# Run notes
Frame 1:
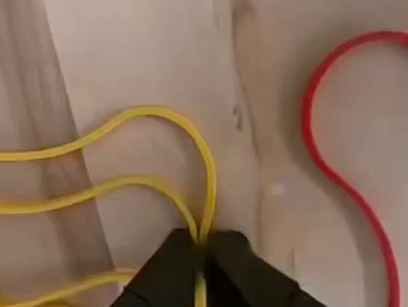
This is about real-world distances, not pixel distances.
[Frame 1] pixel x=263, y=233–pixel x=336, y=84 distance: 33mm
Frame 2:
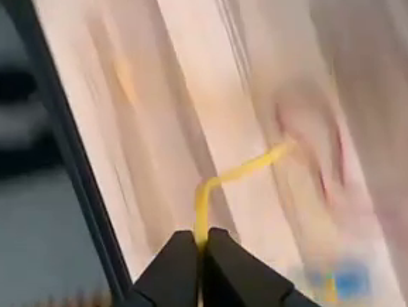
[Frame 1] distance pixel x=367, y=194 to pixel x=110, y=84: 54mm
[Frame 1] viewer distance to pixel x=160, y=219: 98mm
